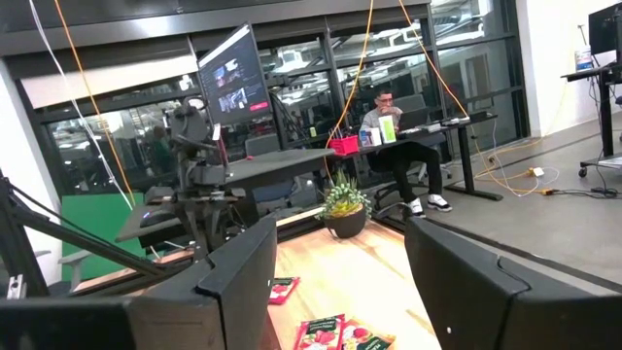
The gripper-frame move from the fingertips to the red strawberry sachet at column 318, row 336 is nine millimetres to the left, two hundred seventy-four millimetres down and two hundred three millimetres forward.
